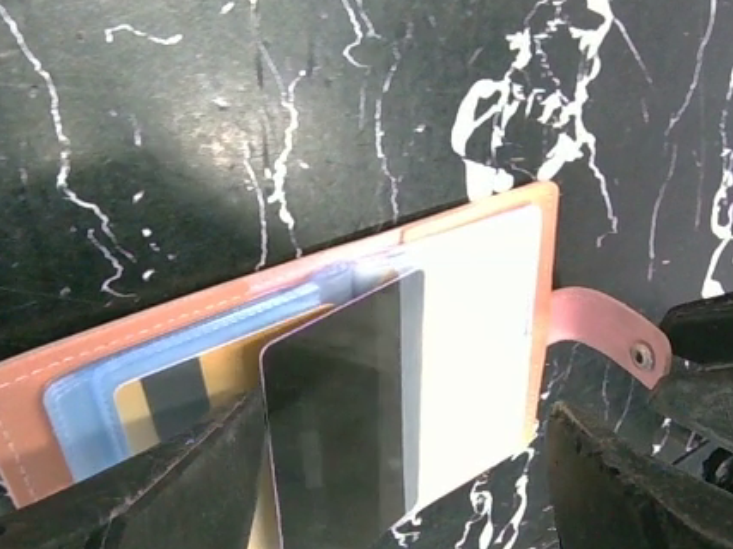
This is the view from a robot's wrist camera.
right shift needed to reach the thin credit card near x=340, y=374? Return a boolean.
false
